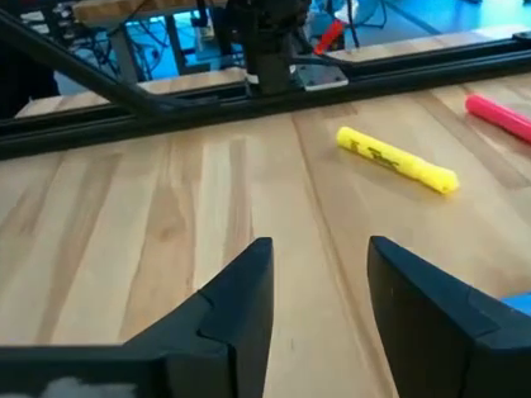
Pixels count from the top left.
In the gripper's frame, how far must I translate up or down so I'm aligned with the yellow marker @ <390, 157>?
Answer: 0.043 m down
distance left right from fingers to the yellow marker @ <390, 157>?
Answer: 0.075 m to the right
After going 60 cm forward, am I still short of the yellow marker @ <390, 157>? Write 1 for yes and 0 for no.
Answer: 0
